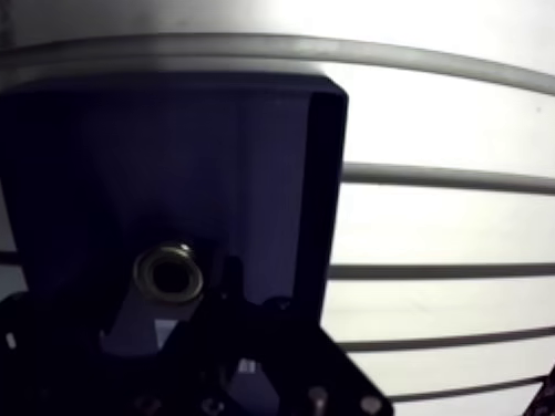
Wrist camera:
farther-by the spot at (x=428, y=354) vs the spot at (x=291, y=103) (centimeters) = 7.3
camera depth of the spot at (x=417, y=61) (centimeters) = 16.0
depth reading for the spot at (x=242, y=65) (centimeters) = 15.5
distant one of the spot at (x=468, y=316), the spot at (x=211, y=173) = spot at (x=468, y=316)
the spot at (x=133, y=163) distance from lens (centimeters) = 16.2
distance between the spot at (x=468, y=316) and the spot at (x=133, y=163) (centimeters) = 19.1
